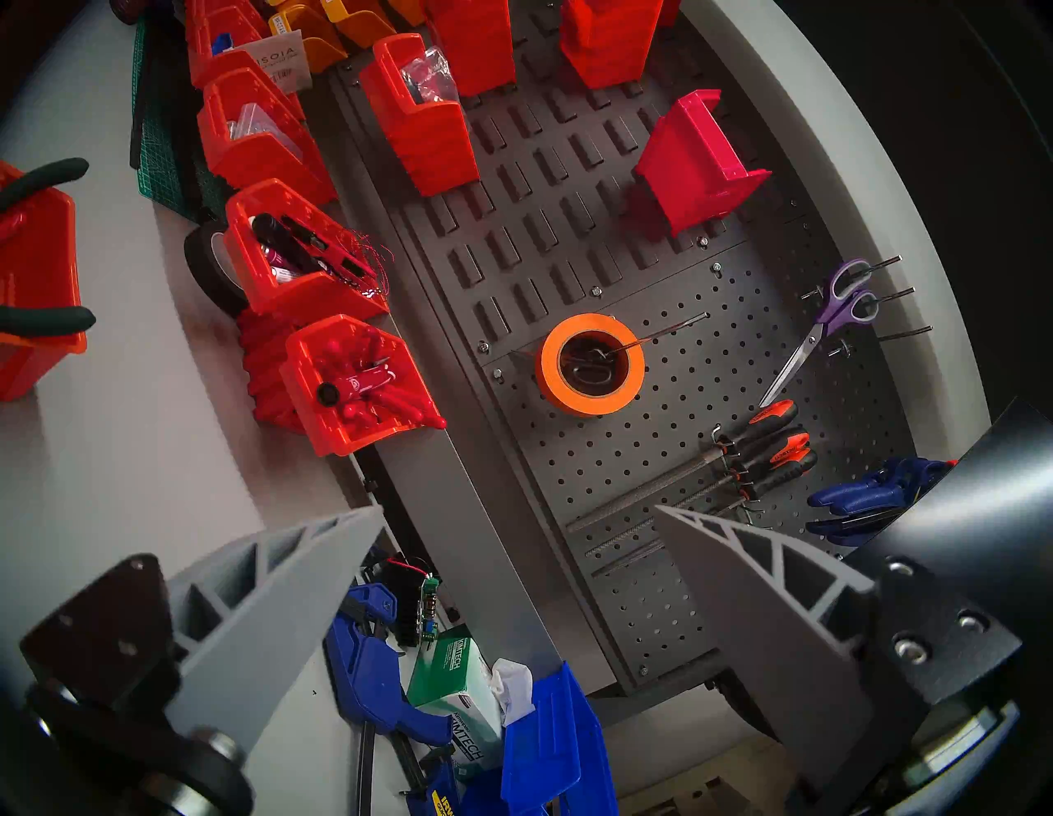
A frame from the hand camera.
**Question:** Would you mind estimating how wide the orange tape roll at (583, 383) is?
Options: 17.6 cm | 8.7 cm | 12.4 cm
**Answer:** 12.4 cm

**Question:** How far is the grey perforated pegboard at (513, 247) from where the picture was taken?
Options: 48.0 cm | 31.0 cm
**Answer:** 48.0 cm

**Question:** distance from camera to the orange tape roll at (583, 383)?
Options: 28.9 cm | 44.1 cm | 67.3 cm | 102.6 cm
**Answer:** 44.1 cm

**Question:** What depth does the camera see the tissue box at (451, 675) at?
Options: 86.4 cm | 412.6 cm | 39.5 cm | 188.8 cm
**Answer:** 39.5 cm

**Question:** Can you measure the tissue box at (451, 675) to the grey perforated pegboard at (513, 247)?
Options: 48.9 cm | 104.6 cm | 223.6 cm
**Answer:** 48.9 cm

